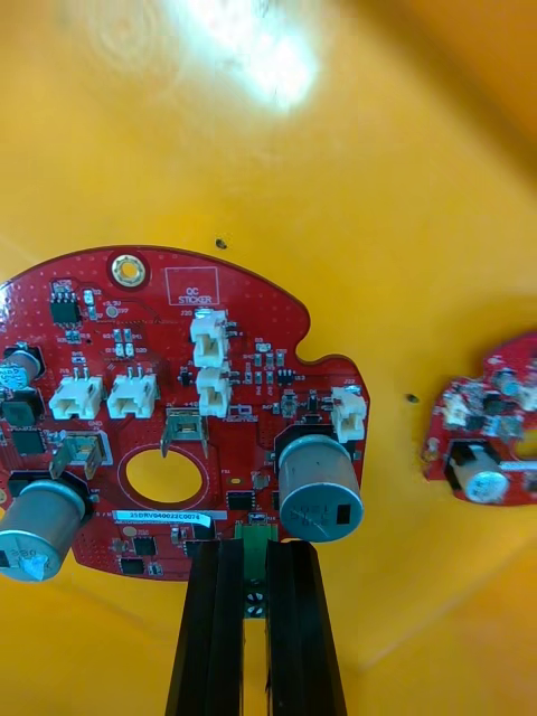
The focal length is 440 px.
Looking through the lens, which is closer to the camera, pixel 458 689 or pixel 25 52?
pixel 25 52

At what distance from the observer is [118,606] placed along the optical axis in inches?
8.59

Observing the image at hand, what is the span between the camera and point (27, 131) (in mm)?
139

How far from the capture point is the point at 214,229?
0.150 meters

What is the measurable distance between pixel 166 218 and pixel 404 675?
24.1cm

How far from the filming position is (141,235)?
0.151 metres

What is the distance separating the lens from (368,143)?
0.140m

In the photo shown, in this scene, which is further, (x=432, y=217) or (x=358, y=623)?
(x=358, y=623)

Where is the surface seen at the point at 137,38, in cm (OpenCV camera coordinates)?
(-3.6, -9.2, 13.0)

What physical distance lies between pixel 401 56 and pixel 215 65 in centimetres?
5.6

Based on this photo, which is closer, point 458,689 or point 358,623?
point 458,689

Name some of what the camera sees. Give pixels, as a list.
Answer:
- round red circuit board [201,368]

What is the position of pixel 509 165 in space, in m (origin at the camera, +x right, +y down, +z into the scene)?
(0.082, -0.060, 0.142)

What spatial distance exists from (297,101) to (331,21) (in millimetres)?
23

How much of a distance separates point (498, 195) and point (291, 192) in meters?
0.069

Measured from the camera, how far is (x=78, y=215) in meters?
0.149

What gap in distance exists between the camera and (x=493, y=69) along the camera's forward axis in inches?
5.21

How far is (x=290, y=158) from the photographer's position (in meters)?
0.142
